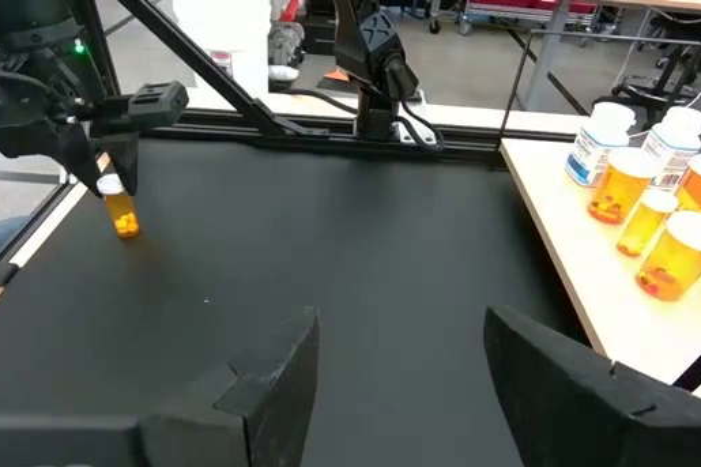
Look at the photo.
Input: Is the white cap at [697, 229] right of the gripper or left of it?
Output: right
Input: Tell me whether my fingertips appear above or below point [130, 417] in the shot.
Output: above
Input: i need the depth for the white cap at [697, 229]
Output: around 34.5 centimeters
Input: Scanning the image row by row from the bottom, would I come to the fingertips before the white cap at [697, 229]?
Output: yes
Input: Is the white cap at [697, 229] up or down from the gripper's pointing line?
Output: down
